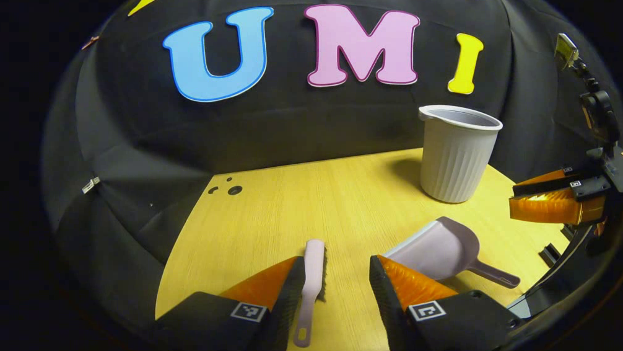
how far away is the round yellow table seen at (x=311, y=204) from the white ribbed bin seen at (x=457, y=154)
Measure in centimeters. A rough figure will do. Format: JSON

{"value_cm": 40}

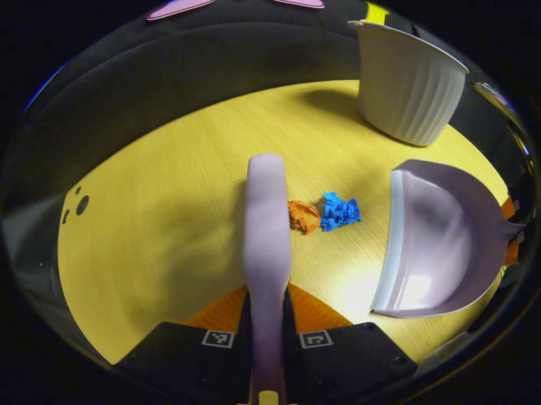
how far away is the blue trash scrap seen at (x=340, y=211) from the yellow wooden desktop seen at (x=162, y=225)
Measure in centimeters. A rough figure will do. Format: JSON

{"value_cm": 19}

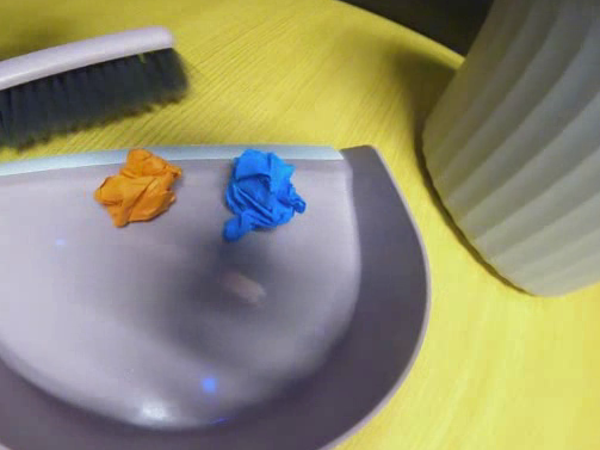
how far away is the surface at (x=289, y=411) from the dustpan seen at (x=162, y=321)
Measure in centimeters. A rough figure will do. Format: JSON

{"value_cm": 7}

